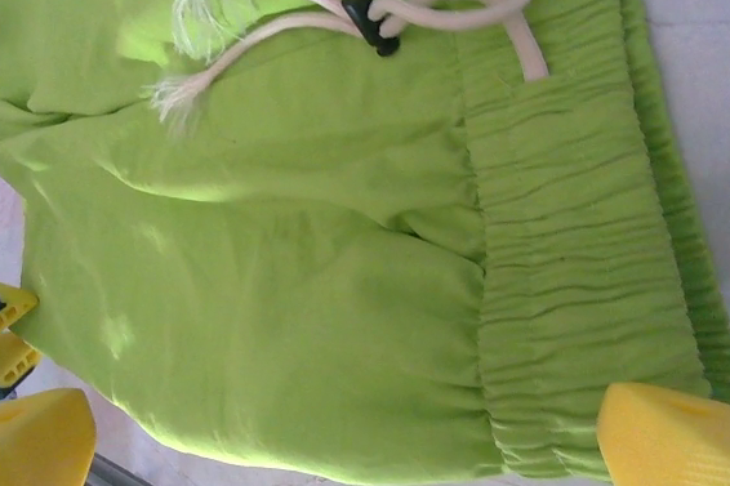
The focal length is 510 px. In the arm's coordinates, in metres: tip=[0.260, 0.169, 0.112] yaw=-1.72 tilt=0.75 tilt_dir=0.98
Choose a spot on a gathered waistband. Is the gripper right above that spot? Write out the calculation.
Gathered waistband: at (574, 246)
Where the gripper would land: (480, 325)
Gap right in the picture ≈ 0.019 m
Gap up in the picture ≈ 0.021 m
Picture right, in the arm's axes = (cos(yaw), sin(yaw)) = (cos(-1.72), sin(-1.72)) = (-0.149, -0.989)
Picture up, in the arm's axes = (-sin(yaw), cos(yaw)) = (0.989, -0.149)
Move = gap right * picture right + gap up * picture up = 0.019 * (-0.149, -0.989) + 0.021 * (0.989, -0.149) = (0.018, -0.022) m
Target = tip + move = (0.260, 0.169) + (0.018, -0.022) = (0.278, 0.147) m
Length of the move = sqrt(0.018^2 + (-0.022)^2) = 0.028 m
Lined up (within 0.02 m)? 0.028 >= 0.02, so no
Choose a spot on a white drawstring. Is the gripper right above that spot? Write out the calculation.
White drawstring: at (448, 22)
Where the gripper would land: (480, 325)
Gap right in the picture ≈ -0.018 m
Gap up in the picture ≈ 0.082 m
Picture right, in the arm's axes = (cos(yaw), sin(yaw)) = (cos(-1.72), sin(-1.72)) = (-0.149, -0.989)
Picture up, in the arm's axes = (-sin(yaw), cos(yaw)) = (0.989, -0.149)
Move = gap right * picture right + gap up * picture up = -0.018 * (-0.149, -0.989) + 0.082 * (0.989, -0.149) = (0.084, 0.006) m
Target = tip + move = (0.260, 0.169) + (0.084, 0.006) = (0.344, 0.175) m
Length of the move = sqrt(0.084^2 + 0.006^2) = 0.084 m
Lined up (within 0.02 m)? 0.084 >= 0.02, so no
